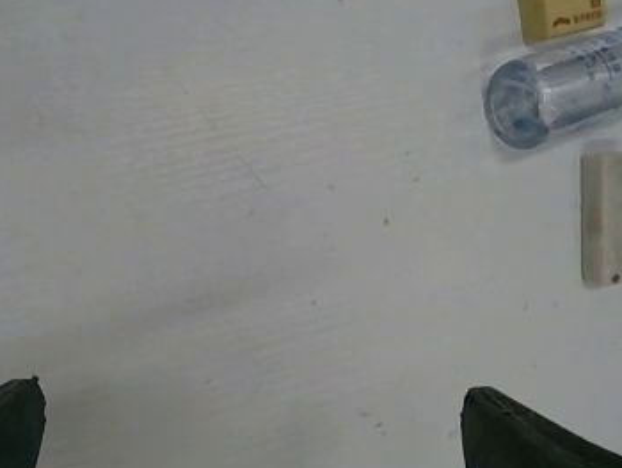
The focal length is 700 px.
**Give me the fingertip distance to the pale eraser at (608, 216).
(A) 4.0 in (B) 5.6 in (C) 7.9 in**
C

**What direction, left or right, puts the gripper in line with the beige eraser at (562, 6)?
(A) right (B) left**
A

**Is the beige eraser at (562, 6) still farther away than 3 in along the line the tool tip is pointing?
(A) No (B) Yes**
B

